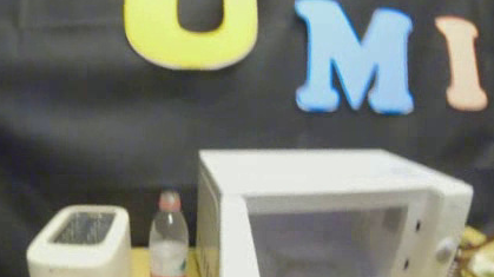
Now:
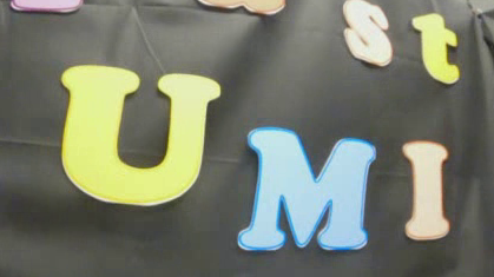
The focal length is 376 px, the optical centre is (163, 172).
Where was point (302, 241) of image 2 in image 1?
[355, 102]
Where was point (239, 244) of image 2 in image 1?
[298, 104]
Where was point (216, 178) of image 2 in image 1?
[270, 46]
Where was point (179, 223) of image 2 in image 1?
[241, 88]
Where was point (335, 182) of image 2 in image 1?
[378, 47]
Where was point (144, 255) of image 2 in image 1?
[211, 119]
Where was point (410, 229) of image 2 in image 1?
[451, 97]
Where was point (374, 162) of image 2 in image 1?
[411, 32]
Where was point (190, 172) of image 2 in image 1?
[248, 35]
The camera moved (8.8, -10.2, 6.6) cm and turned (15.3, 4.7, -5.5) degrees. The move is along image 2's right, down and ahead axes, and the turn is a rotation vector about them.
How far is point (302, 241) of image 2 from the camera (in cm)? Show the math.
Same point in image 1: (355, 102)
Lens distortion: too large to triangulate
Depth ≈ 85.7 cm
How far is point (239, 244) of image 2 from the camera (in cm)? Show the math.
Same point in image 1: (298, 104)
Lens distortion: too large to triangulate
Depth ≈ 83.7 cm
